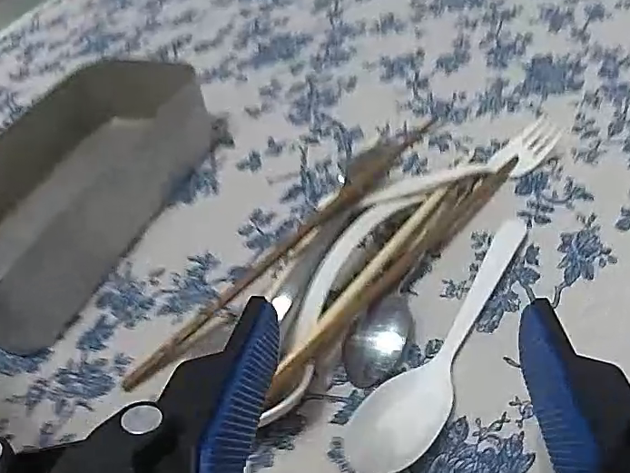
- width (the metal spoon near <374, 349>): 2.5 centimeters
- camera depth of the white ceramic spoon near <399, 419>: 19.9 centimeters
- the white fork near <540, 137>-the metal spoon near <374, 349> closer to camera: the metal spoon
